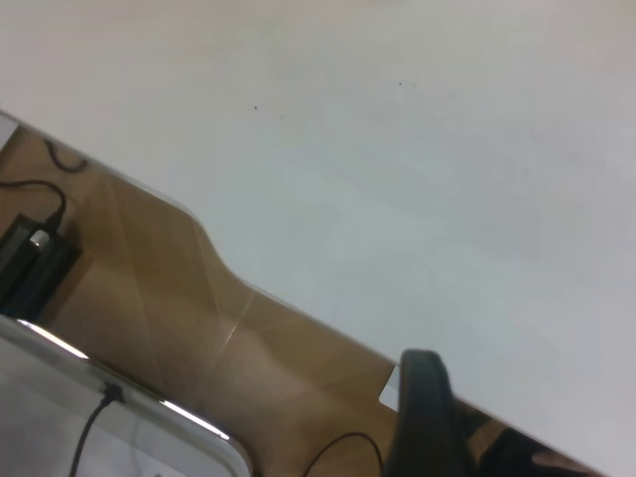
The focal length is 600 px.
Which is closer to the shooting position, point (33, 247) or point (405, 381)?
point (405, 381)

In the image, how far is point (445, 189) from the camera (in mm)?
412

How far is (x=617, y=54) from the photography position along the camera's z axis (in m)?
0.44

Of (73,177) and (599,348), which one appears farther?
(73,177)

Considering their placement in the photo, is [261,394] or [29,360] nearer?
[29,360]

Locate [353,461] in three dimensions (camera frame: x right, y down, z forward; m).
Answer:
(0.074, 0.398, 1.109)

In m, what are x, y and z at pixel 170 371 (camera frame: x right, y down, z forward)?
(-0.267, 0.240, 1.140)

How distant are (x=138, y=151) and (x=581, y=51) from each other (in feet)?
1.05

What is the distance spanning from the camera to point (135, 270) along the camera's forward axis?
1180 millimetres

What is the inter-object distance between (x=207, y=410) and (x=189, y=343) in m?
0.13

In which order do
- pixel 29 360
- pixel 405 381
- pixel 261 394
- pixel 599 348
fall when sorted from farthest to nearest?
pixel 261 394 → pixel 29 360 → pixel 599 348 → pixel 405 381

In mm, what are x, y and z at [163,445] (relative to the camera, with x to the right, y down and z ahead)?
(-166, 225, 678)

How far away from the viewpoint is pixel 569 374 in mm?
389

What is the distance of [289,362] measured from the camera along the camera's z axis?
1144mm

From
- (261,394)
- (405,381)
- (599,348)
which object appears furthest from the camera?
(261,394)

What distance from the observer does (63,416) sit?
25.68 inches

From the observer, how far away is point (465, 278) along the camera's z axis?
399 millimetres

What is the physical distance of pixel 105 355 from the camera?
1.15 meters

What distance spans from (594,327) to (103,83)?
0.37 meters

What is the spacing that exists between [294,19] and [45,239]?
88.5 cm

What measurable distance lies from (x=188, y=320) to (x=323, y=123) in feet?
2.67

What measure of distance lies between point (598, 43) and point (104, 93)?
1.151ft

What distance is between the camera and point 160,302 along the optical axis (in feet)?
3.83
